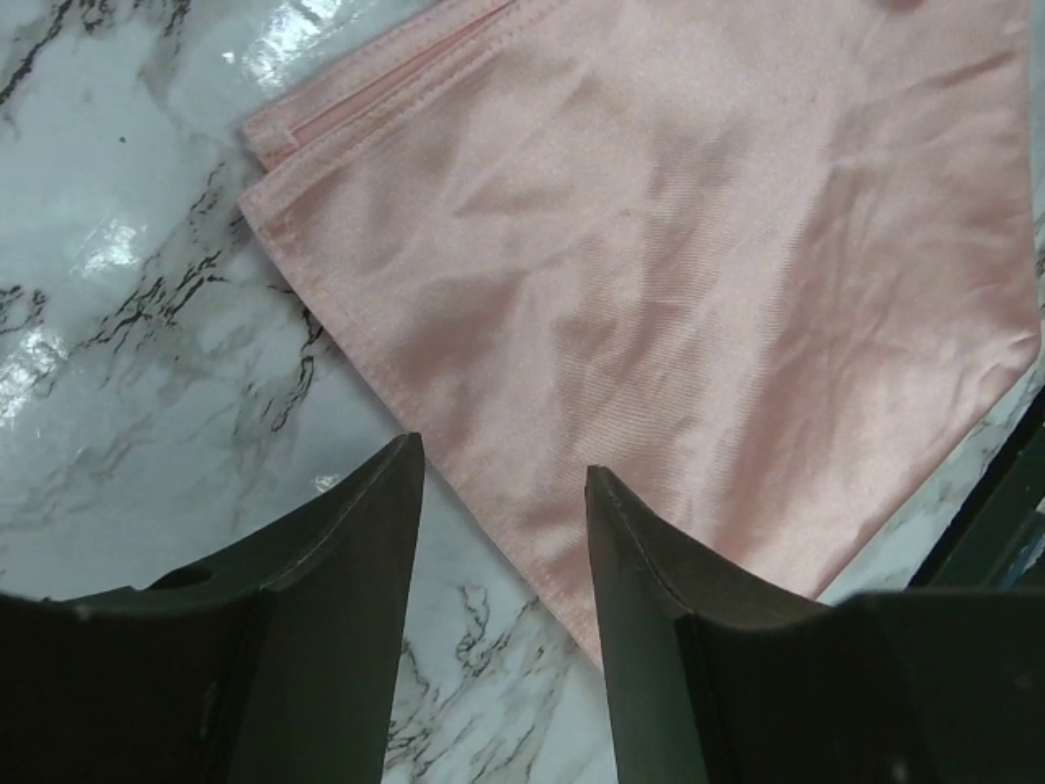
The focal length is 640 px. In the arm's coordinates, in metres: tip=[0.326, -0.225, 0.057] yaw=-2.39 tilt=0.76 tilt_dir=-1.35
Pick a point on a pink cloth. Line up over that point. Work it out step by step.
Pink cloth: pixel (694, 245)
Going straight down, the gripper lands at: (445, 435)
Gap right in the picture ≈ 0.084 m
Gap up in the picture ≈ 0.053 m
Picture right, in the arm's axes = (cos(yaw), sin(yaw)) = (cos(-2.39), sin(-2.39)) = (-0.731, -0.683)
Picture up, in the arm's axes = (-sin(yaw), cos(yaw)) = (0.683, -0.731)
Move = gap right × picture right + gap up × picture up = 0.084 × (-0.731, -0.683) + 0.053 × (0.683, -0.731) = (-0.025, -0.096) m
New position = tip + move = (0.326, -0.225) + (-0.025, -0.096) = (0.301, -0.321) m
Length of the move = √((-0.025)² + (-0.096)²) = 0.099 m
Lined up before the move (within 0.02 m)? 0.099 ≥ 0.02, so no
